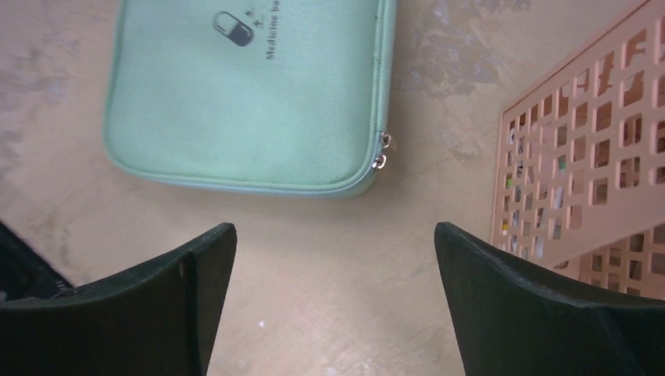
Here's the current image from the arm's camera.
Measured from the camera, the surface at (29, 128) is 37.8 cm away.
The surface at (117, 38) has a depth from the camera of 28.1 cm.
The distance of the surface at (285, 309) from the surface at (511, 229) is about 22.3 cm.
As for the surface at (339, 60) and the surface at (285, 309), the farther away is the surface at (285, 309).
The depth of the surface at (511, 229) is 28.7 cm.
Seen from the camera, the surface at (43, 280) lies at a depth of 35.9 cm.
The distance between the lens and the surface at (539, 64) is 33.7 cm.
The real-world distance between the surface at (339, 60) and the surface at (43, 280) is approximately 38.4 cm.
